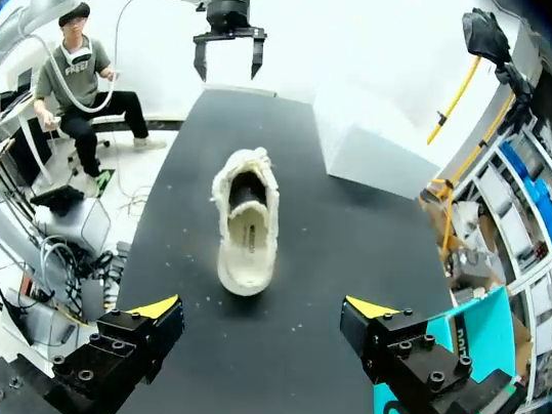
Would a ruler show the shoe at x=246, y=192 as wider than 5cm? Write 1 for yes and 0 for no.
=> 1
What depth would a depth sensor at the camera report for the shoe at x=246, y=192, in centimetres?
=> 31.6cm
